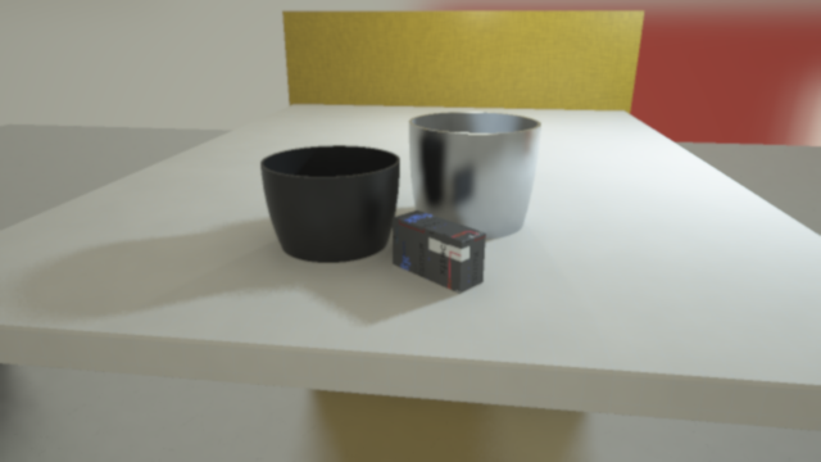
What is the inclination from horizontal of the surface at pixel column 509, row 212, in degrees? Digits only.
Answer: 81
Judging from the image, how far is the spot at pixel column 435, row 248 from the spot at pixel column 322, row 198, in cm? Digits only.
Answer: 9.3
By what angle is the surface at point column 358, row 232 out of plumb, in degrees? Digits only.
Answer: 11
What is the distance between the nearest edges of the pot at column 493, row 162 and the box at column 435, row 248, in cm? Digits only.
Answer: 4.5
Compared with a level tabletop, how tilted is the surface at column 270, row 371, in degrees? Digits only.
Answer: 90
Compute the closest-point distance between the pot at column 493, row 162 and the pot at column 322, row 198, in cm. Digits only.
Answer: 1.9
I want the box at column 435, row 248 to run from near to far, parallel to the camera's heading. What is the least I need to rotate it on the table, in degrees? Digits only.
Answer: 44
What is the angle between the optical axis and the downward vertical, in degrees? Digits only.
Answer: 69
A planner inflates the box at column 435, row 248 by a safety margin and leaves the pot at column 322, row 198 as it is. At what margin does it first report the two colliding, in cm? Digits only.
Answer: 1.6
